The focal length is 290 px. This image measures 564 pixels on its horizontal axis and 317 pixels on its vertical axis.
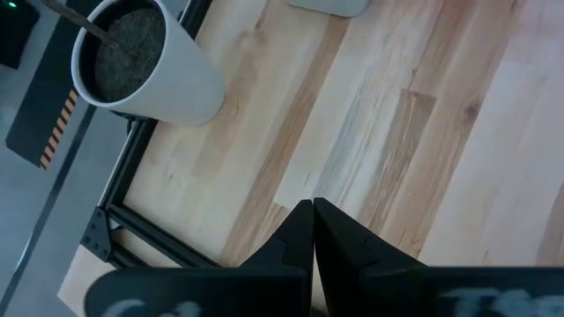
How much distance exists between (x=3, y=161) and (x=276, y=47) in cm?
257.9

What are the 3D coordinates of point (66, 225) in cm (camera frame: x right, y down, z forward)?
(-133.2, 39.3, 172.4)

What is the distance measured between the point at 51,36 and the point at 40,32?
5.87 inches

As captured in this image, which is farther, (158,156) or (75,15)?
(158,156)

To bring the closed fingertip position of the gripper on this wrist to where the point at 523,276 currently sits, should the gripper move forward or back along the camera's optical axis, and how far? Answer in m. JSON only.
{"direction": "back", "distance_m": 0.075}

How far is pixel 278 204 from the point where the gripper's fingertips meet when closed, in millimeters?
249

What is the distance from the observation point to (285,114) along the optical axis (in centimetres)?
37.2

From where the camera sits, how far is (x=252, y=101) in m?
0.39

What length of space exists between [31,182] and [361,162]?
237.8cm

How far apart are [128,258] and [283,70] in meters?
0.34

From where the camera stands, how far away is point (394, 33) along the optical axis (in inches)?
13.49

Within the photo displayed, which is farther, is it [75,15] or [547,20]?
[547,20]

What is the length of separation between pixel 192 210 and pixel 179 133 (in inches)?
4.63

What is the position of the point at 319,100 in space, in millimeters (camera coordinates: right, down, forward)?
(44, -77, 360)

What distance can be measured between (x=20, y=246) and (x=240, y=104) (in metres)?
2.27

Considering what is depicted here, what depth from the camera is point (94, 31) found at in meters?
0.27

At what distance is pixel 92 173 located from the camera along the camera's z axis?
1.71 metres

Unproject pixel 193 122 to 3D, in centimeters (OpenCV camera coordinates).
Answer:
(-12.6, -5.4, 39.5)

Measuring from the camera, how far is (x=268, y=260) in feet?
0.20

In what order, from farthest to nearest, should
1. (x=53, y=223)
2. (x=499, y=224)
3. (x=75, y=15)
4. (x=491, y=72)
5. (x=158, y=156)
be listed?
(x=53, y=223) > (x=158, y=156) > (x=491, y=72) > (x=499, y=224) > (x=75, y=15)

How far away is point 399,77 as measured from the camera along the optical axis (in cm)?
33.2

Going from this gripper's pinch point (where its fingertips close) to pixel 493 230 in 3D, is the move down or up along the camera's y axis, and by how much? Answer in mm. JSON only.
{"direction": "down", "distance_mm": 49}

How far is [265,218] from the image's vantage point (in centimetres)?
35.9

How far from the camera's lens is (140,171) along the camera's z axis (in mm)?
436

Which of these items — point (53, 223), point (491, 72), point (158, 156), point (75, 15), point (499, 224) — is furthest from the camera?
point (53, 223)

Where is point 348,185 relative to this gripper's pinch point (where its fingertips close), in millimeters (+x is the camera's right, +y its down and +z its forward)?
(64, 9, 222)
